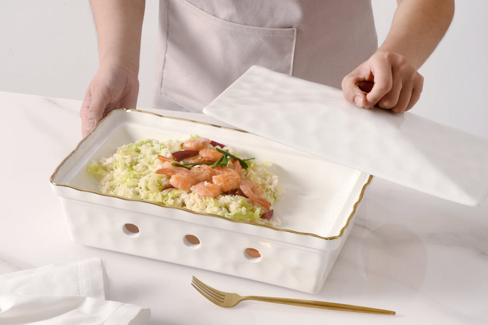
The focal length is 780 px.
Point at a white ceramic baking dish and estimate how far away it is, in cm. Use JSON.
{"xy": [214, 235], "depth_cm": 80.2}
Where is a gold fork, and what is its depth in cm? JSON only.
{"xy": [313, 304], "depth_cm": 79.9}
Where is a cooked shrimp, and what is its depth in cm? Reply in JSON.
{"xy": [254, 192], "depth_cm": 87.4}
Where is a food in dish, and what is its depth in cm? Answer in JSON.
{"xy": [192, 177], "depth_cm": 86.1}
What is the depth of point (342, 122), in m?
0.781
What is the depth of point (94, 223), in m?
0.836
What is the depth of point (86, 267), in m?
0.789
